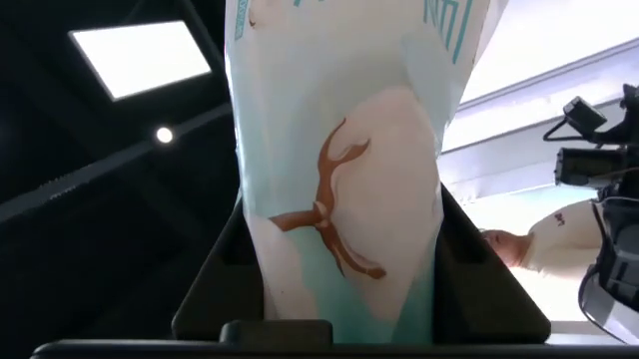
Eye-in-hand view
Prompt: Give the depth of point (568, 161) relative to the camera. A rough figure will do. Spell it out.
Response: forty centimetres

